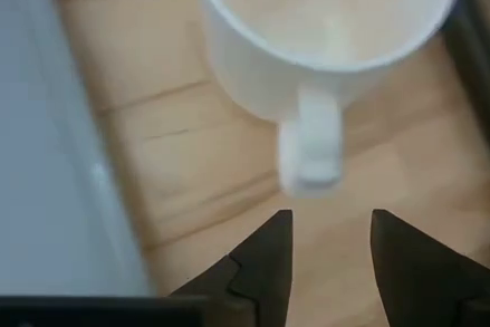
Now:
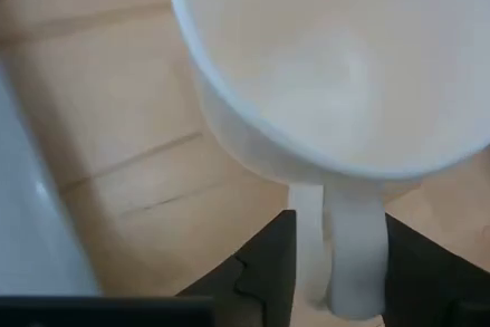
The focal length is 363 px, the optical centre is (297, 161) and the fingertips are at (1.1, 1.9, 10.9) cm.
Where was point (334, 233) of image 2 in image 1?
[302, 121]
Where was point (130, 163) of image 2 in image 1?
[150, 100]
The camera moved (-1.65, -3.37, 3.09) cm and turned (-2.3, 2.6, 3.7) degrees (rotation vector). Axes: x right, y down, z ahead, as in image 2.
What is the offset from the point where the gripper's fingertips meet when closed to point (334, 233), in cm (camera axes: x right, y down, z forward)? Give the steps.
Match in image 1: (302, 121)
Lens distortion: small
Without the rotation = (302, 121) rotated by (2.3, -2.6, -3.7) degrees = (282, 106)
Shift in y = 106 - 233 = -127 px
Pixels from centre = 106 - 161 = -55 px
Depth = (focal length · move down - pixels from centre · move ahead) / shift = (363 · (-3.37) - (-55) · 3.09) / (-127) = (-1223.31 - (-169.95)) / (-127) = -1053.36 / (-127) = 8.3 cm
Right of the camera = (x - centre x) · depth / focal length = (334 - 297) · 8.3 / 363 = 0.8 cm
Down from the camera = (y - centre y) · depth / focal length = (233 - 161) · 8.3 / 363 = 1.6 cm
From the fingertips = (right, down, depth) - fingertips = (0.8, 1.6, 8.3) - (1.1, 1.9, 10.9) = (-0.3, -0.3, -2.6) cm
Would closing now pinch that exact spot? maybe
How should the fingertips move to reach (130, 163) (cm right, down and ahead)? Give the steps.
Match in image 1: (150, 100)
Lens distortion: small
Without the rotation = (150, 100) rotated by (2.3, -2.6, -3.7) degrees = (125, 94)
Shift in y = 94 - 163 = -69 px
Pixels from centre = 94 - 161 = -67 px
Depth = (focal length · move down - pixels from centre · move ahead) / shift = (363 · (-3.37) - (-67) · 3.09) / (-69) = (-1223.31 - (-207.03)) / (-69) = -1016.28 / (-69) = 14.7 cm
Right of the camera = (x - centre x) · depth / focal length = (130 - 297) · 14.7 / 363 = -6.8 cm
Down from the camera = (y - centre y) · depth / focal length = (163 - 161) · 14.7 / 363 = 0.1 cm
From the fingertips = (right, down, depth) - fingertips = (-6.8, 0.1, 14.7) - (1.1, 1.9, 10.9) = (-7.9, -1.8, 3.8) cm
Would closing now pinch that exact spot? no
